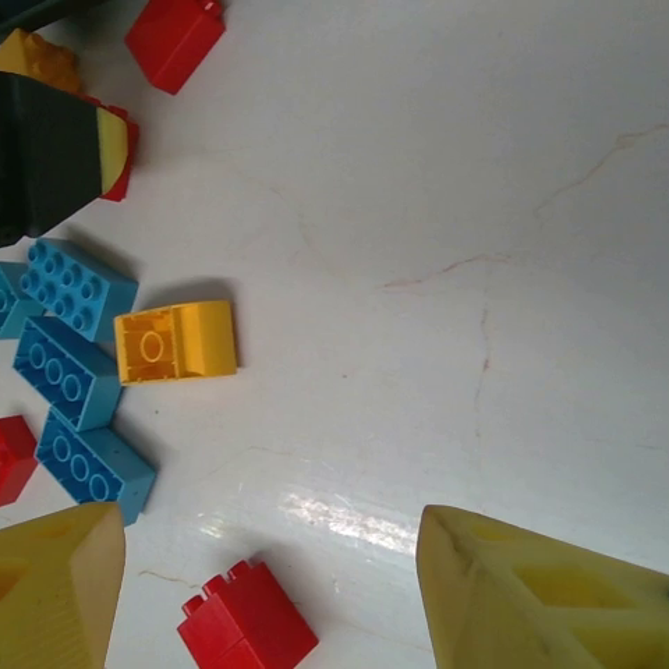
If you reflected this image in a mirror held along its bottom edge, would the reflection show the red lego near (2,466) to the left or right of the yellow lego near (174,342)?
Left
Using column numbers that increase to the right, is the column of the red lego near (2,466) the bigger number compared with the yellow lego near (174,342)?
No
